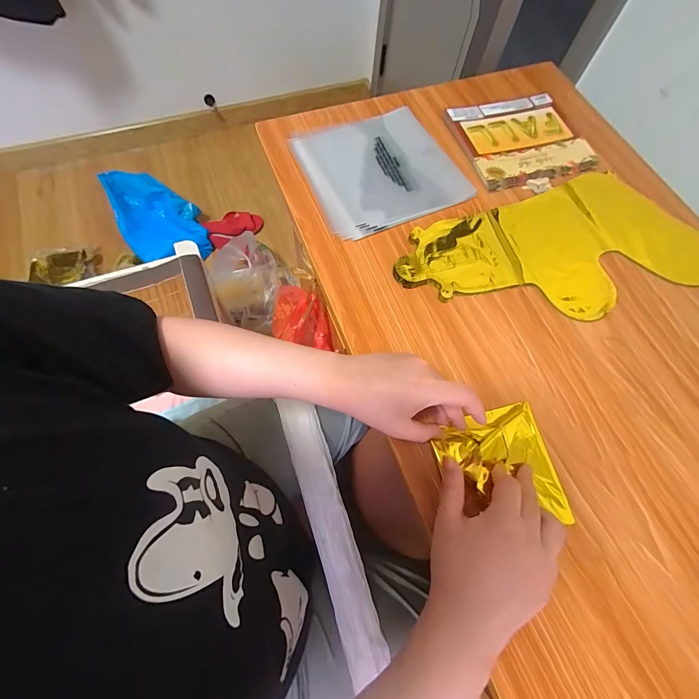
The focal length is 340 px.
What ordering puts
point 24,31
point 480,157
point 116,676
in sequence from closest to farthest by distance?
point 116,676, point 480,157, point 24,31

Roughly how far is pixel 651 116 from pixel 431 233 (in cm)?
79.7

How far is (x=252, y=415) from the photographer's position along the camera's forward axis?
554mm

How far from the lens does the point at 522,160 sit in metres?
0.51

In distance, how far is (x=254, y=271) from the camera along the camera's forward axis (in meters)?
1.16

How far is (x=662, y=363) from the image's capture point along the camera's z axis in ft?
1.33

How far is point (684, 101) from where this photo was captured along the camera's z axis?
765mm

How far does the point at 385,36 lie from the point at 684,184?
3.979 feet

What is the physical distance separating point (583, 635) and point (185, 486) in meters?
0.37

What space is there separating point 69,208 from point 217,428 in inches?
55.62

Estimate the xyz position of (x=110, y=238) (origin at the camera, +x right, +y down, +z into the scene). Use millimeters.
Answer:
(-989, -459, 1427)

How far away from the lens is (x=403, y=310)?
0.42 metres

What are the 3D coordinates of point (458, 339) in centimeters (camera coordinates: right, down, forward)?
(13.1, -1.2, 41.6)

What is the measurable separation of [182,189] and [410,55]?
109.3 centimetres

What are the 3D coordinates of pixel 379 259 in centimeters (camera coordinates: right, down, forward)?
(3.9, -11.7, 44.7)

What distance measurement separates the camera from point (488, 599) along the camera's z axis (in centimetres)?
26.0

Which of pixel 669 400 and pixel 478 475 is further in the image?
pixel 669 400

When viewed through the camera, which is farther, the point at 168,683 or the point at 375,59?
the point at 375,59

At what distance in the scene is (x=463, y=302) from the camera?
1.405 feet

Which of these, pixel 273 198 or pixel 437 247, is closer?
pixel 437 247

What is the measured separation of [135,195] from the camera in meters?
1.25

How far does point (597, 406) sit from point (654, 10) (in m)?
0.79

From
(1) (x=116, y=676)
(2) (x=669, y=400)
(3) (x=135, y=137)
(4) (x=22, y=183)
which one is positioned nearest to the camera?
(1) (x=116, y=676)
